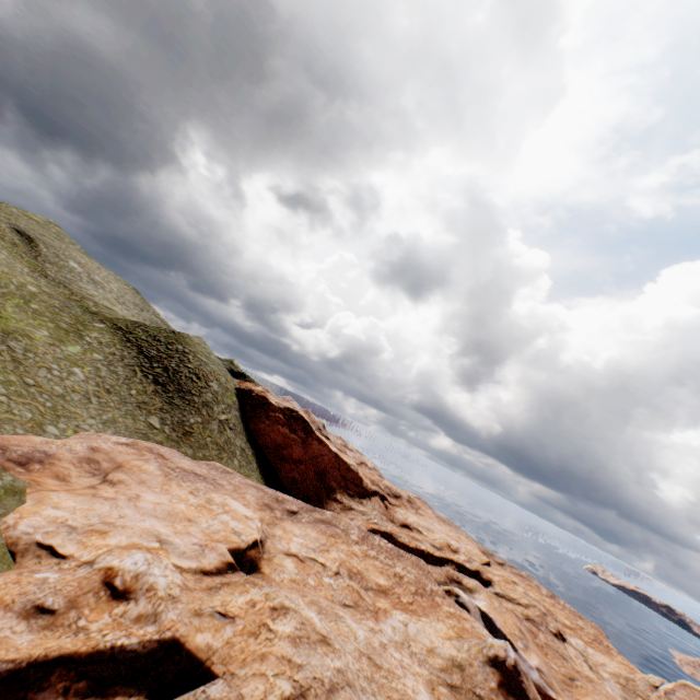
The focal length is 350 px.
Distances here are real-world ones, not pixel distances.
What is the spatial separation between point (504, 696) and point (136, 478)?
88.4ft

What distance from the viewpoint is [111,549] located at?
1678cm

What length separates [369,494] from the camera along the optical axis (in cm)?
5253

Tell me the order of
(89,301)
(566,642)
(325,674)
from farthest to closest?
(89,301) → (566,642) → (325,674)

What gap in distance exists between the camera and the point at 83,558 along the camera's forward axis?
15867 millimetres

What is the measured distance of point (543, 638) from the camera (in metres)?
36.9

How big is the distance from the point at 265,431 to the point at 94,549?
3067 cm

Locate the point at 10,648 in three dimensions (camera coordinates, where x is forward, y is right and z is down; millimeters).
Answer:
(11031, -10704, 9394)

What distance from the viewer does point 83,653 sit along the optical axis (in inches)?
456

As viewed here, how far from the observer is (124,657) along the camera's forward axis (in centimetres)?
1209

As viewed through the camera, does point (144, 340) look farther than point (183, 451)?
Yes

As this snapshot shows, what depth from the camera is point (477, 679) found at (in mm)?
21922

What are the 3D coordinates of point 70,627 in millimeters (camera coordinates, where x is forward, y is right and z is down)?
(12570, -10037, 9958)

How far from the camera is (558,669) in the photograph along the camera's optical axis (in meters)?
33.9

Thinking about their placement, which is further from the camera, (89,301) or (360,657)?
(89,301)

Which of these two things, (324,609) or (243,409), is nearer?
(324,609)

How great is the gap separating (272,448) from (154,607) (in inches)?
1308

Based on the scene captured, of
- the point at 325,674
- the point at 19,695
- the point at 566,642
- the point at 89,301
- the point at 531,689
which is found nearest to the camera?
the point at 19,695

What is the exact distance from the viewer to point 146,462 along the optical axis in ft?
83.7

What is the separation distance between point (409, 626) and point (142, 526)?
63.5ft

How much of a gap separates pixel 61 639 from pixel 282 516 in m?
20.2

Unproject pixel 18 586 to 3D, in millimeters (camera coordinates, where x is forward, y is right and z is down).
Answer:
(13156, -12478, 8901)

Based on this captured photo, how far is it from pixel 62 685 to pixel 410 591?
2485 cm
